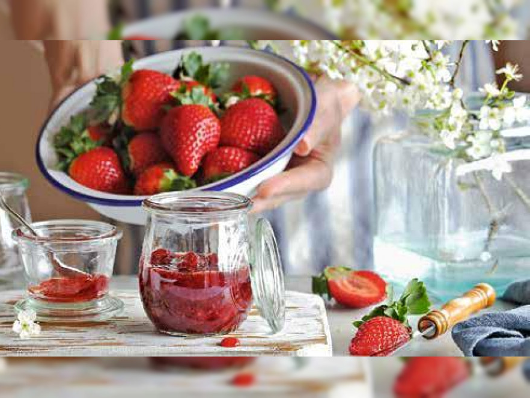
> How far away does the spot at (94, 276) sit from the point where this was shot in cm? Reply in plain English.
Approximately 101.5 cm.
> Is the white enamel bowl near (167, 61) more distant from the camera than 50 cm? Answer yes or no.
Yes.
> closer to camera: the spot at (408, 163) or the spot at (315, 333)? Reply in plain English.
The nearer one is the spot at (315, 333).
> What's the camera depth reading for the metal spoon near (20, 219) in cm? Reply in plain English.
It's roughly 104.1 cm from the lens.
